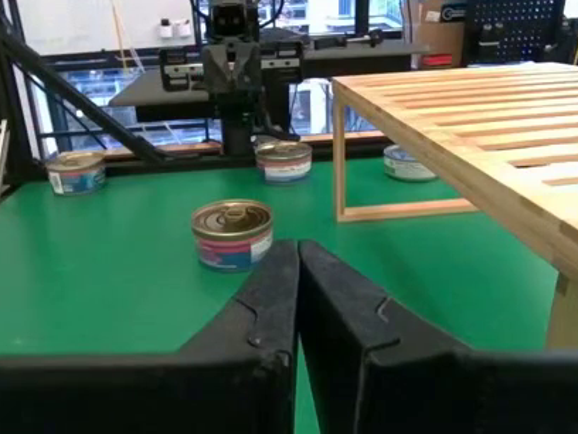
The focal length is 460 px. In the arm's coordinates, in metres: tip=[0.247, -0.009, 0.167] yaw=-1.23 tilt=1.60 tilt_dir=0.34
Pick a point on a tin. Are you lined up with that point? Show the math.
Tin: at (234, 221)
Where the gripper would land if it went straight down: below the picture
Gap right in the picture ≈ -0.042 m
Gap up in the picture ≈ 0.349 m
Picture right, in the arm's axes = (cos(yaw), sin(yaw)) = (cos(-1.23), sin(-1.23)) = (0.334, -0.942)
Picture up, in the arm's axes = (-sin(yaw), cos(yaw)) = (0.942, 0.334)
Move = gap right × picture right + gap up × picture up = -0.042 × (0.334, -0.942) + 0.349 × (0.942, 0.334) = (0.315, 0.156) m
New position = tip + move = (0.247, -0.009) + (0.315, 0.156) = (0.562, 0.147) m
Distance to move = √(0.315² + 0.156²) = 0.352 m
Lined up (within 0.02 m)? 0.352 ≥ 0.02, so no
